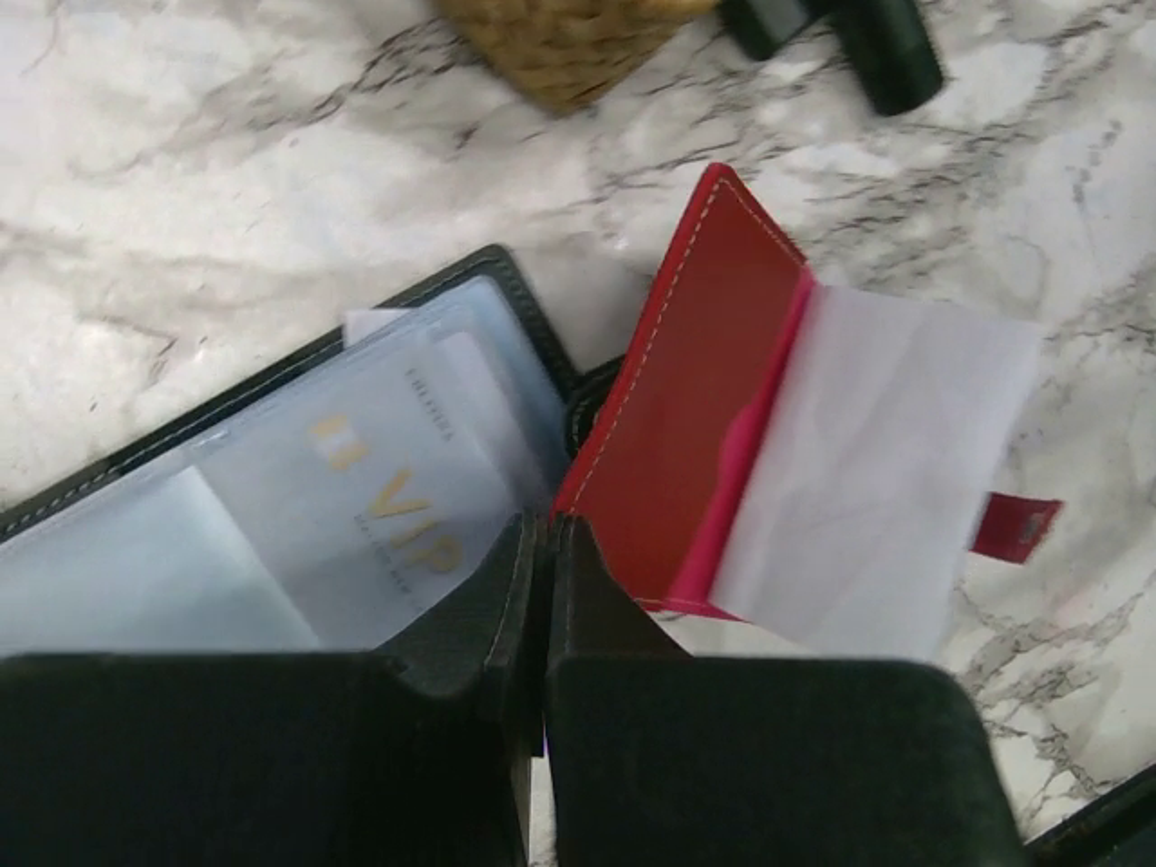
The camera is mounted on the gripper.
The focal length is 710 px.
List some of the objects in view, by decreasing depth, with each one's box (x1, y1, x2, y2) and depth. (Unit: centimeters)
1. black card holder: [0, 246, 578, 544], 17.6 cm
2. woven basket: [437, 0, 717, 114], 15.0 cm

